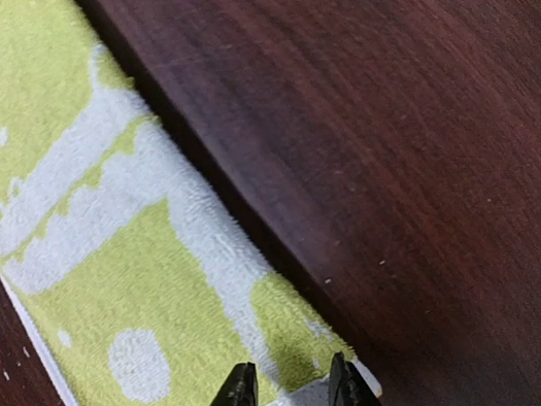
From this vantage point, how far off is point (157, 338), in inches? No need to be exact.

5

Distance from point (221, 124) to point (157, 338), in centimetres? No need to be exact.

8

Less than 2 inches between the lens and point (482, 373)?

No

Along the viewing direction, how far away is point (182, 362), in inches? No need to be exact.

4

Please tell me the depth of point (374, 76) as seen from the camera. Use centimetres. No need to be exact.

9

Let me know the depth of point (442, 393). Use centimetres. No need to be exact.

9

